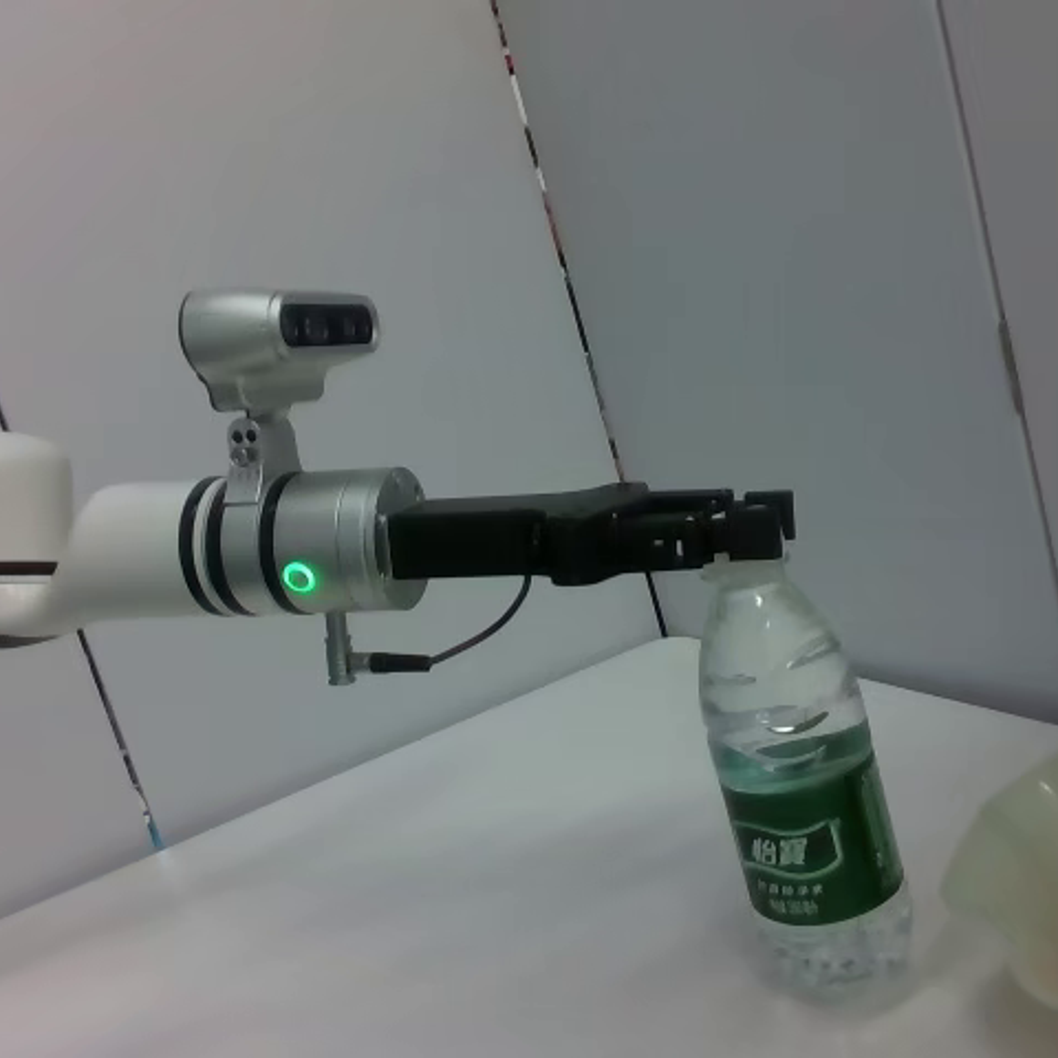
- object width the bottle (m): 0.056
- the bottle end-to-end length (m): 0.171
